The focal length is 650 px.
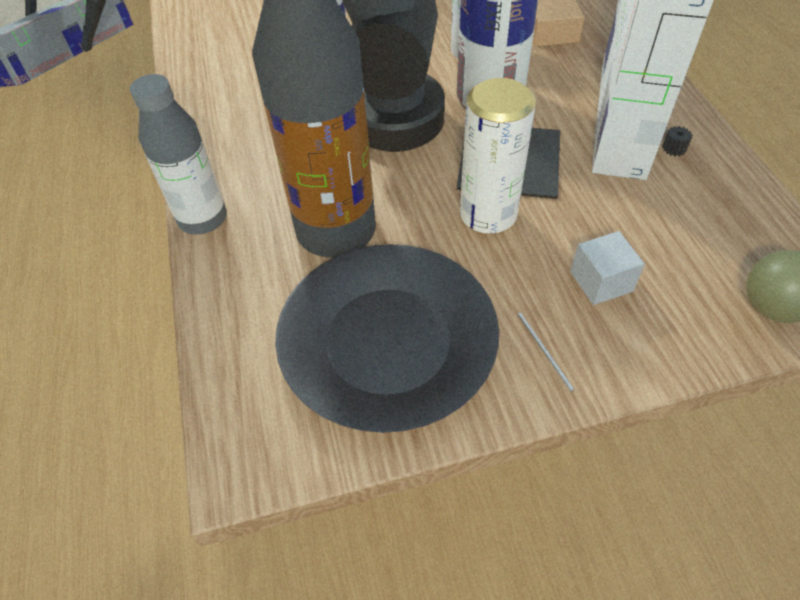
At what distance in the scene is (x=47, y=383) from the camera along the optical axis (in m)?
1.39

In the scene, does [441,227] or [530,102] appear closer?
[530,102]

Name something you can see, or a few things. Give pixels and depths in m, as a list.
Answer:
- bottle [177,157]: 0.533 m
- gear [677,141]: 0.634 m

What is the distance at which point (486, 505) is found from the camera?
120.6cm

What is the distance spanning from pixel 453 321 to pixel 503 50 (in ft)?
0.92

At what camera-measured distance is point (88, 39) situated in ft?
2.12

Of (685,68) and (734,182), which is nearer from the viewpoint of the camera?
(685,68)

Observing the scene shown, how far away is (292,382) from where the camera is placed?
1.603 ft

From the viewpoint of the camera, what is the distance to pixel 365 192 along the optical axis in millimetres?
545

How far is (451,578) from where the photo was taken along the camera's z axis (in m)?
1.13

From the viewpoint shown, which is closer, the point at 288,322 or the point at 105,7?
the point at 288,322

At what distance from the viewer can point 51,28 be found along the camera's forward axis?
62.8cm

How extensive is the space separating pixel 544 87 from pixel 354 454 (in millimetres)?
469

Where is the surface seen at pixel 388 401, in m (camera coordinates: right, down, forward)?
(-0.009, 0.077, 0.489)

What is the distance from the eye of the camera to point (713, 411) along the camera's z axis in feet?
4.27

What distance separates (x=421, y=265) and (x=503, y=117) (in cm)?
14.2

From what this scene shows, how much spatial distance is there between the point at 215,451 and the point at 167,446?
901mm

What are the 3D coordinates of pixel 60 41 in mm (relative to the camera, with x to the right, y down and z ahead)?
(-335, -255, 638)
